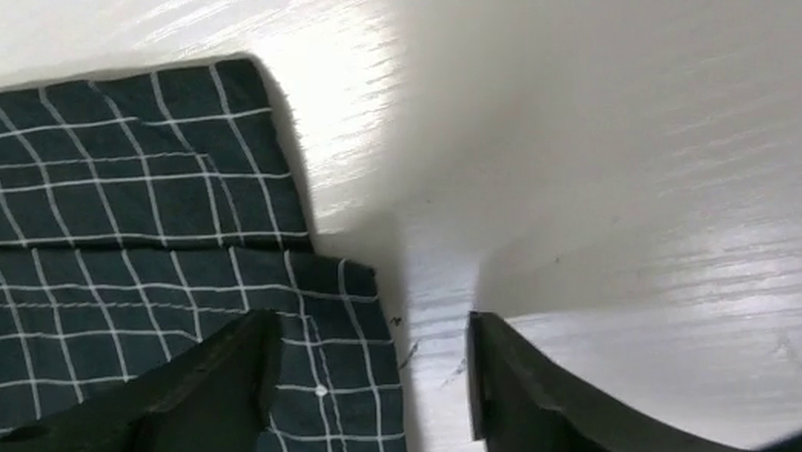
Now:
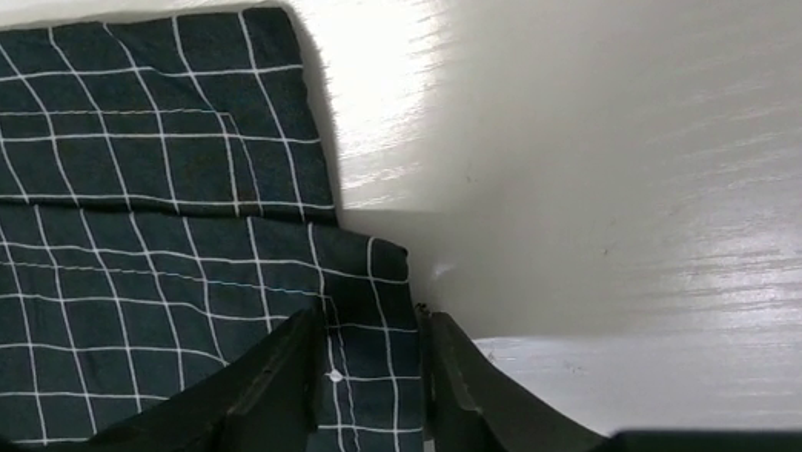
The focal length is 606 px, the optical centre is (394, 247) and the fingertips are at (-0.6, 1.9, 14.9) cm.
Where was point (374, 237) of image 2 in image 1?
[344, 259]
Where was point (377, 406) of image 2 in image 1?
[360, 415]
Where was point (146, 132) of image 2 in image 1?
[133, 176]
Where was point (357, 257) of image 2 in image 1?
[330, 278]
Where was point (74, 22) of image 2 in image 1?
[63, 81]
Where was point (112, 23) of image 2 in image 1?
[98, 81]
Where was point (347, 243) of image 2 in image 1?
[321, 266]
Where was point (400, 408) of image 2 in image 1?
[382, 415]
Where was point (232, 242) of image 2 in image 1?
[216, 271]
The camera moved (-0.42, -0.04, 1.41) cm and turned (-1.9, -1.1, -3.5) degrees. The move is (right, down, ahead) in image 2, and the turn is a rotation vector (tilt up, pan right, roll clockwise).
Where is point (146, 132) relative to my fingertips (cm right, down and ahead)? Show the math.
In image 1: (133, 176)
Lens distortion: small
Without the rotation = (133, 176) rotated by (1.9, 1.1, 3.5) degrees = (151, 141)
Disparity in y = 141 - 132 = 9 px, too small to triangulate
Depth: about 14.7 cm
Right of the camera = (x - centre x) * depth / focal length = (146 - 394) * 14.7 / 606 = -6.0 cm
Down from the camera = (y - centre y) * depth / focal length = (132 - 247) * 14.7 / 606 = -2.8 cm
From the fingertips = (right, down, depth) - fingertips = (-6.0, -2.8, 14.7) - (-0.6, 1.9, 14.9) = (-5.4, -4.7, -0.2) cm
Between the fingers? no
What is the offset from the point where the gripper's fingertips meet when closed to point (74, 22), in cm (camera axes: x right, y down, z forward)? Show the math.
In image 1: (63, 81)
Lens distortion: small
Without the rotation = (63, 81) rotated by (1.9, 1.1, 3.5) degrees = (86, 41)
Disparity in y = 41 - 22 = 19 px
Pixels from centre = 41 - 247 = -206 px
Depth = (focal length * move down - pixels from centre * move ahead) / disparity = (606 * (-0.04) - (-206) * 1.41) / 19 = (-24.24 - (-290.46)) / 19 = 266.22 / 19 = 14.0 cm
Right of the camera = (x - centre x) * depth / focal length = (74 - 394) * 14.0 / 606 = -7.4 cm
Down from the camera = (y - centre y) * depth / focal length = (22 - 247) * 14.0 / 606 = -5.2 cm
From the fingertips = (right, down, depth) - fingertips = (-7.4, -5.2, 14.0) - (-0.6, 1.9, 14.9) = (-6.8, -7.1, -0.9) cm
Between the fingers? no
